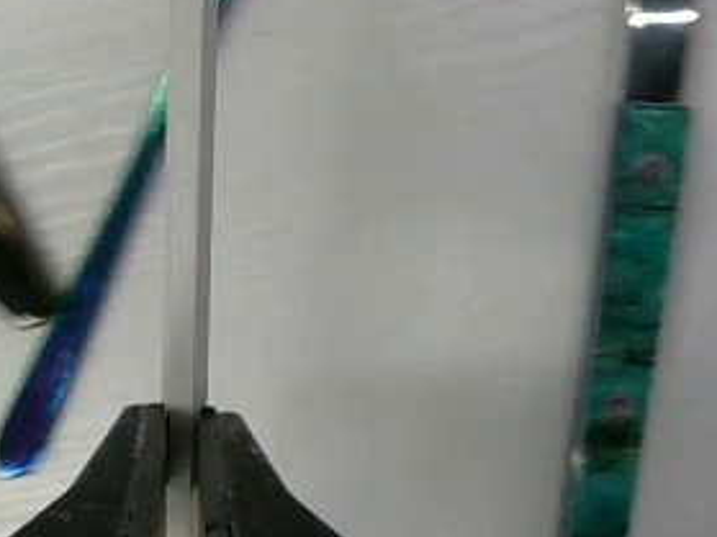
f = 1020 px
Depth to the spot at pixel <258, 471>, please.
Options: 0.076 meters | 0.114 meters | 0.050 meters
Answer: 0.114 meters
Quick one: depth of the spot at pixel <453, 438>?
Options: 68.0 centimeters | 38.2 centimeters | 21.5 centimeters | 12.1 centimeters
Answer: 21.5 centimeters
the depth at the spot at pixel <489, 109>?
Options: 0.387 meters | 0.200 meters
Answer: 0.200 meters
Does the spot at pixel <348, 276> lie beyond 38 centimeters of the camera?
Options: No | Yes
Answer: No
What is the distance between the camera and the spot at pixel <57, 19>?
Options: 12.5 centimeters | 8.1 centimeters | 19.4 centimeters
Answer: 19.4 centimeters
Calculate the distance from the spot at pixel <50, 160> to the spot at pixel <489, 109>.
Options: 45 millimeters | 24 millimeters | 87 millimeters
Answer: 87 millimeters
